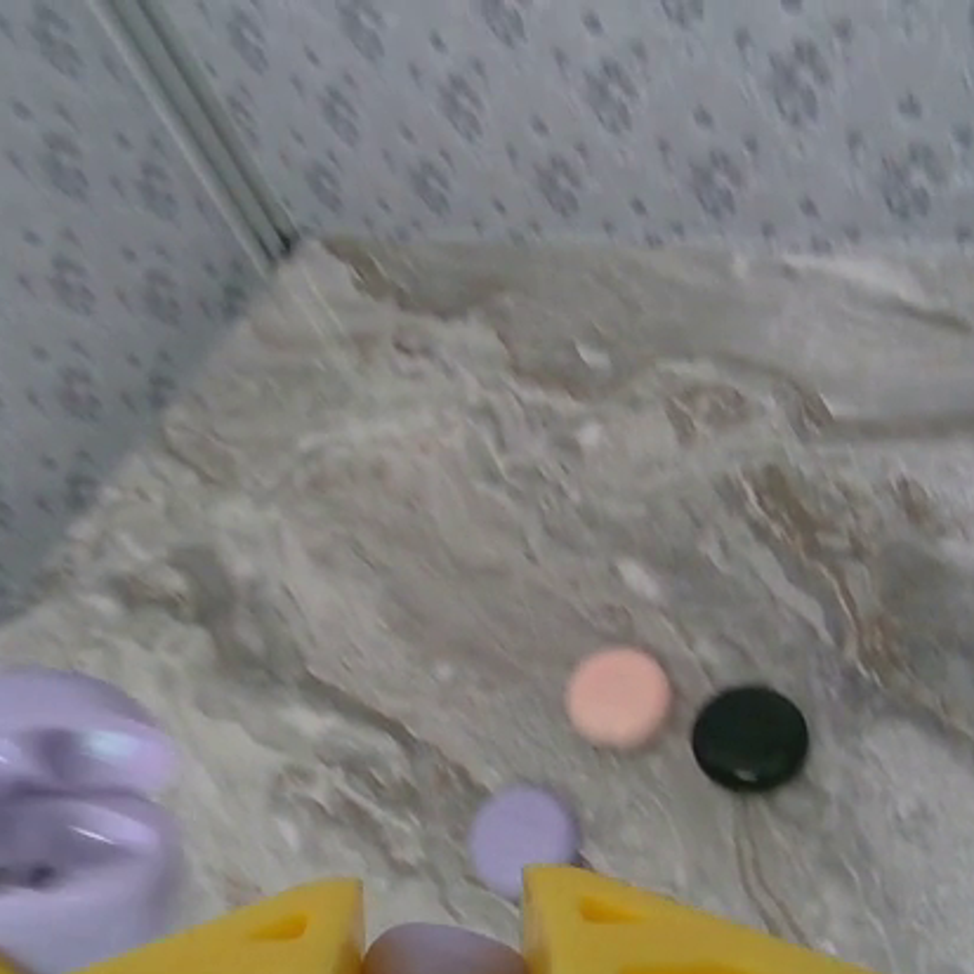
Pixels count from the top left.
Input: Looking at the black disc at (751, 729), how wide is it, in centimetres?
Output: roughly 4.7 centimetres
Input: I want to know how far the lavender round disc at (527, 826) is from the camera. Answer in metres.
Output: roughly 0.408 metres
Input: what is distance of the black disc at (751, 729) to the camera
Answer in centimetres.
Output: roughly 39.5 centimetres
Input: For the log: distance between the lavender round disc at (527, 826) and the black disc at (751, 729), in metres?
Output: roughly 0.106 metres
